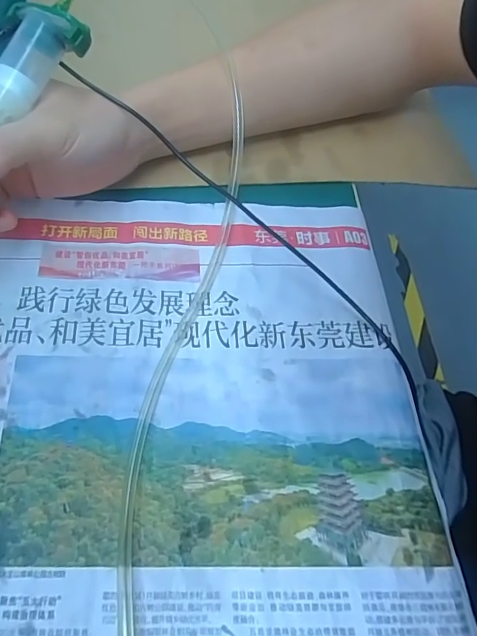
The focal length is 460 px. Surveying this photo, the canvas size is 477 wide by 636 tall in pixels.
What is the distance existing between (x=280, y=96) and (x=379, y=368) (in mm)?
187

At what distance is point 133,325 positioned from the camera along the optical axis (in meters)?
0.27

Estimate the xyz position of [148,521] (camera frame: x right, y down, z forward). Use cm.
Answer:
(-4.4, 9.2, 23.5)

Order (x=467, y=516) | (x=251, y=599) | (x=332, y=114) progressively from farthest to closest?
(x=467, y=516) → (x=332, y=114) → (x=251, y=599)

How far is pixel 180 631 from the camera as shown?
22.3cm

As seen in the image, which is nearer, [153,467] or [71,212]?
[153,467]

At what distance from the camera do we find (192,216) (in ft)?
1.00

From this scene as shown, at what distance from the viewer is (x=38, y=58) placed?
0.22 metres

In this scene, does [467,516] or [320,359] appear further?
[467,516]

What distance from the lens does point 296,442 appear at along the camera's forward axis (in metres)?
0.26

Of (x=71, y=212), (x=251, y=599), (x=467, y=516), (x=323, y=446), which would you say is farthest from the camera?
(x=467, y=516)

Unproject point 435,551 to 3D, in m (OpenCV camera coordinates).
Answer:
(0.086, 0.102, 0.253)

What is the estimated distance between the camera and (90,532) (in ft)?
0.75

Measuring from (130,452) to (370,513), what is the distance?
0.12 m

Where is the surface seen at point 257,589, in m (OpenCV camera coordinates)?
(0.005, 0.115, 0.234)

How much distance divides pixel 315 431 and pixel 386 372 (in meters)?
0.05

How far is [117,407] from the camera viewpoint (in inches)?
9.82

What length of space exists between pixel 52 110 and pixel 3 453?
0.18m

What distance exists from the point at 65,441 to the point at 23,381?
0.128 feet

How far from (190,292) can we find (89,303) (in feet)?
0.20

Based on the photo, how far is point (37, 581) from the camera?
217 millimetres

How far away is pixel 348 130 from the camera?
0.36 meters

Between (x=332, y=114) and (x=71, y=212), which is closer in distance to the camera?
(x=71, y=212)
